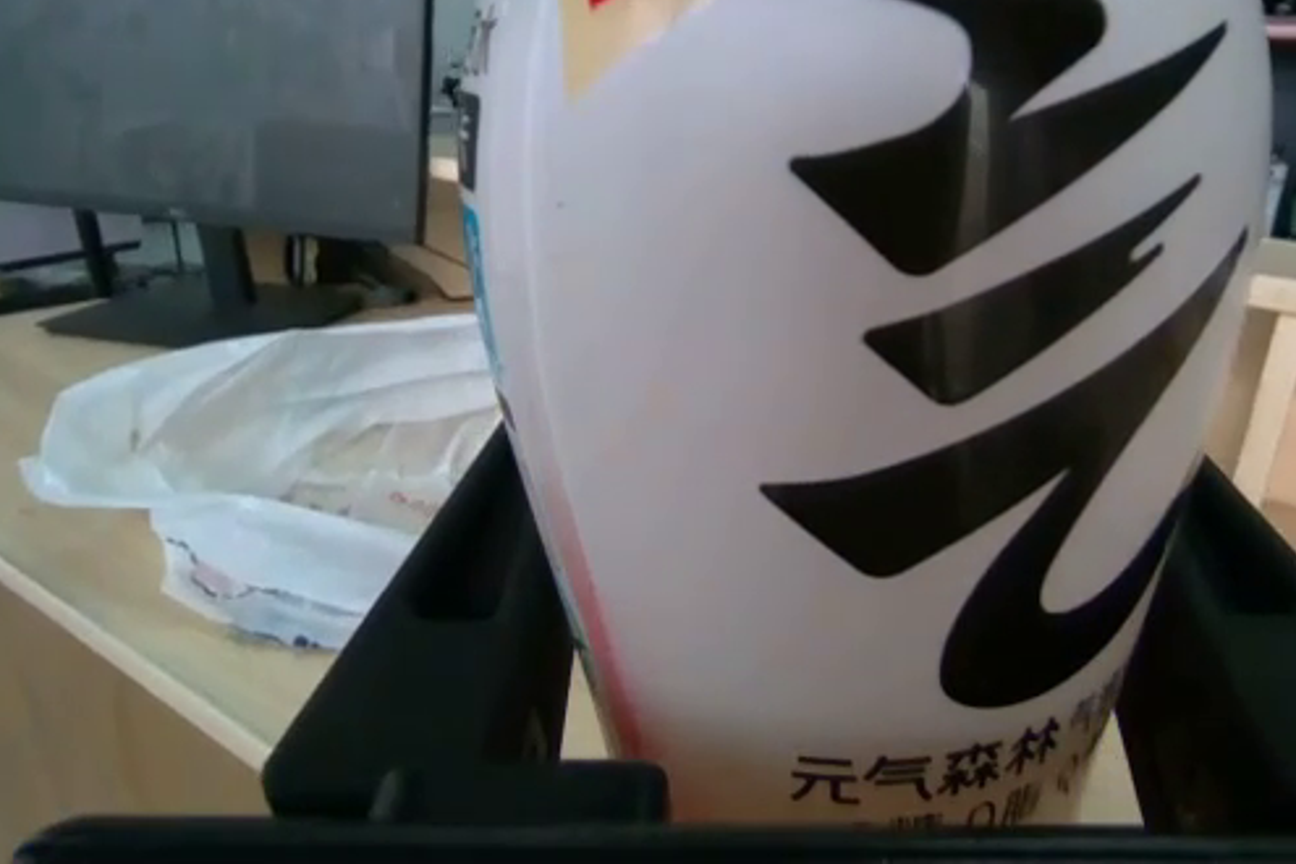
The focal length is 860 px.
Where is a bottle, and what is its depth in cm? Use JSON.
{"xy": [873, 370], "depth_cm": 5.9}
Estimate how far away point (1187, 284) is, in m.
0.063
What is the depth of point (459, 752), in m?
0.068
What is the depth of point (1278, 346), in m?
0.488
